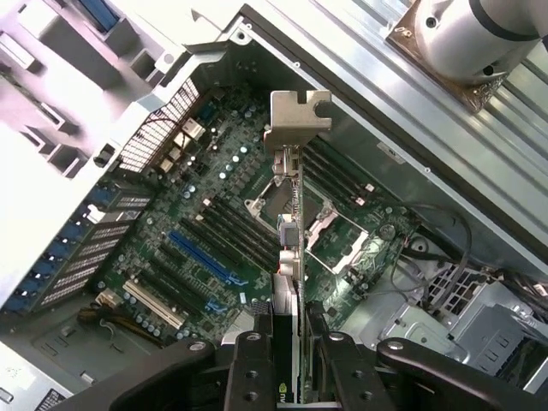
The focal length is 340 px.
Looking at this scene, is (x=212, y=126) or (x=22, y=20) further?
(x=212, y=126)

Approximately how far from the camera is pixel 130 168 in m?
0.35

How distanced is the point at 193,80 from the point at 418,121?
0.30 meters

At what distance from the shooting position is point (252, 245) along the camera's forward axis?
420 mm

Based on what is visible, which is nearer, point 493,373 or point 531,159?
point 493,373

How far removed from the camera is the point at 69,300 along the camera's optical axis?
377 mm

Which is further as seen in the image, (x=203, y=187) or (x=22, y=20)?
(x=203, y=187)

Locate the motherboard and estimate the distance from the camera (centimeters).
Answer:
(215, 197), 41.0 centimeters

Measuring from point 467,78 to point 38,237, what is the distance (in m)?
0.51

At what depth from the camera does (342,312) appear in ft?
1.41

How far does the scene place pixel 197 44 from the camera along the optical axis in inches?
10.81

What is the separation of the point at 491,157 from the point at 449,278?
18.5cm

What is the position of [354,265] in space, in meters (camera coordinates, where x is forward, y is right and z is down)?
(0.424, 0.103, 0.069)

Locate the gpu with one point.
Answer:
(290,235)

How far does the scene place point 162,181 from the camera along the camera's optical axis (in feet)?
1.37

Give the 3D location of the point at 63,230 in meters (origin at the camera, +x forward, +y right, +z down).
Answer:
(0.293, -0.183, 0.018)

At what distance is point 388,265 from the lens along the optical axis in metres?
0.43

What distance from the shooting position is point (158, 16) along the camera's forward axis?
43.8cm

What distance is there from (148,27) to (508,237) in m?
0.47
